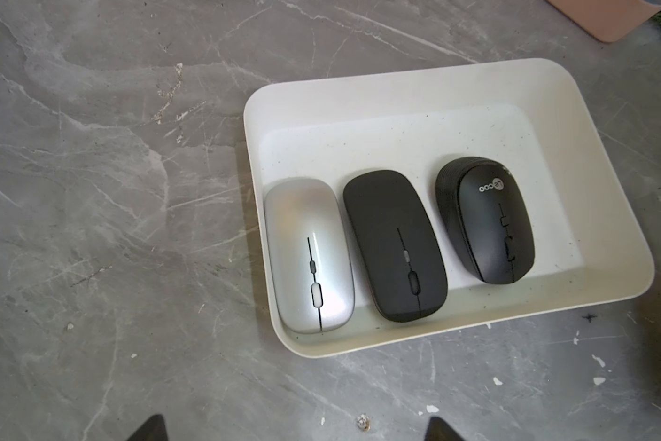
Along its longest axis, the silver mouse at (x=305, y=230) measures 4.2 inches.
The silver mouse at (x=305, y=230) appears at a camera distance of 8.9 inches.
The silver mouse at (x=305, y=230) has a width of 2.2 inches.
